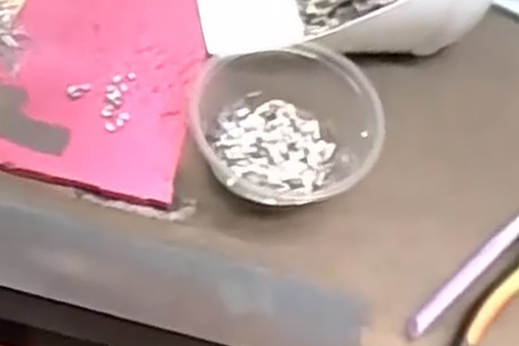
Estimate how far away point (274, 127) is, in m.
0.482
